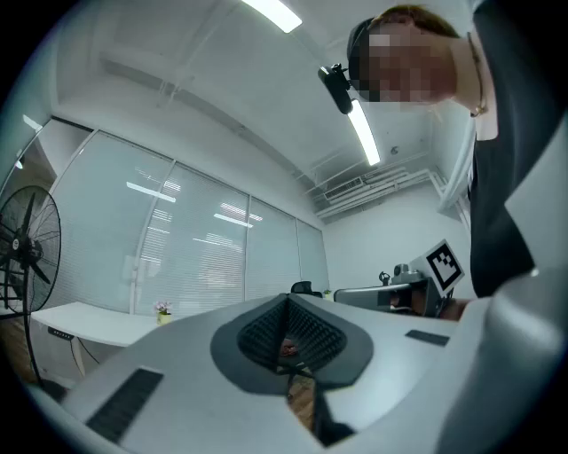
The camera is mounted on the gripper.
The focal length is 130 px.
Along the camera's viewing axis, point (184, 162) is 1.2 m out.
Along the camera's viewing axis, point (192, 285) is 1.0 m out.
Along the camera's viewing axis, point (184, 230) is 1.1 m out.
